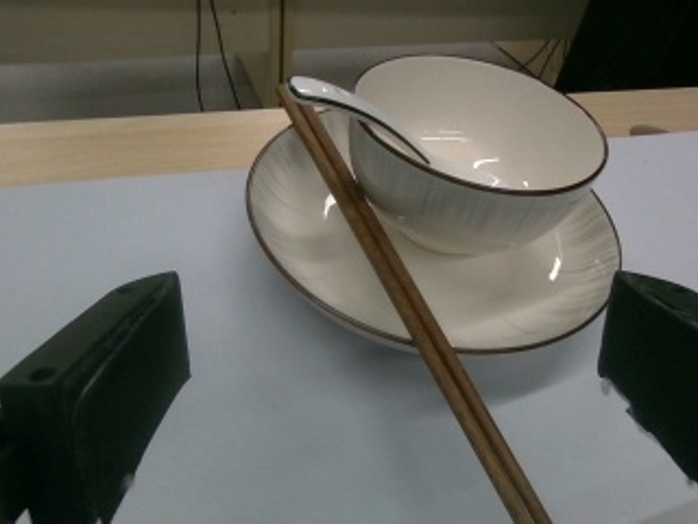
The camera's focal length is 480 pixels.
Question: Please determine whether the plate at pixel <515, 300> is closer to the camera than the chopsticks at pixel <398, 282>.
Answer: Nope

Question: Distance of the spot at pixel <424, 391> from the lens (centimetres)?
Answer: 19.2

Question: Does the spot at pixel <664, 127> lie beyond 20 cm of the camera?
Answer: Yep

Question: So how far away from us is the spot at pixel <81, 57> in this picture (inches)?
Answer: 46.9

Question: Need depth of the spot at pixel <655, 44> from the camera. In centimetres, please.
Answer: 102.1

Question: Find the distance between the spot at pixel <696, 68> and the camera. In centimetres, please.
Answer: 99.1

